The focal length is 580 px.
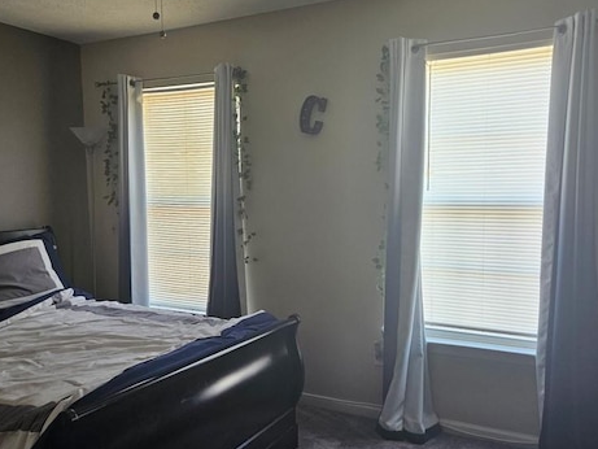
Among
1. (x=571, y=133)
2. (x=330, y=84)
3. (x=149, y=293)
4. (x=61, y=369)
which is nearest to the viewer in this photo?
(x=61, y=369)

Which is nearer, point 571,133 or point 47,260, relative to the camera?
point 571,133

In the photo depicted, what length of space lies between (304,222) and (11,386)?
1.96 metres

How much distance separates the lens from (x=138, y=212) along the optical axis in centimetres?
416

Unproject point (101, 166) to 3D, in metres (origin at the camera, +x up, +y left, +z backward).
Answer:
(0.43, 1.48, -4.35)

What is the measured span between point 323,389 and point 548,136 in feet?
6.44

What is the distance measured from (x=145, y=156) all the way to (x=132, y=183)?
0.23m

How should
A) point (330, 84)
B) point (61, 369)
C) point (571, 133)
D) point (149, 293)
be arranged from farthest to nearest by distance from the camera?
point (149, 293) → point (330, 84) → point (571, 133) → point (61, 369)

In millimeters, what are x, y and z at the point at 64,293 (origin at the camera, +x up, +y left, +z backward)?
(-433, 1463, -3585)

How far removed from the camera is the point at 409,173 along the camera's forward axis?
316 centimetres

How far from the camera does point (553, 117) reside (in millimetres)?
2818

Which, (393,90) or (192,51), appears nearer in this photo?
(393,90)

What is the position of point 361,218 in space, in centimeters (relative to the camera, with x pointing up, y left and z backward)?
(3, -37, -343)

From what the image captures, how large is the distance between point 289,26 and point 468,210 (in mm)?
1565

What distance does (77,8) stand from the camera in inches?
140

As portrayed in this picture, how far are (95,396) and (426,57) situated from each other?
2.35 metres

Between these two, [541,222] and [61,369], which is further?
[541,222]

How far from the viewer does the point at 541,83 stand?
116 inches

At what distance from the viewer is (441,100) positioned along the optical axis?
10.4 ft

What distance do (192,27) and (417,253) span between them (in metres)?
2.16

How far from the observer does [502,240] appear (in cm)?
309

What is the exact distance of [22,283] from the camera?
342 cm

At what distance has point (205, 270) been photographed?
13.2 ft
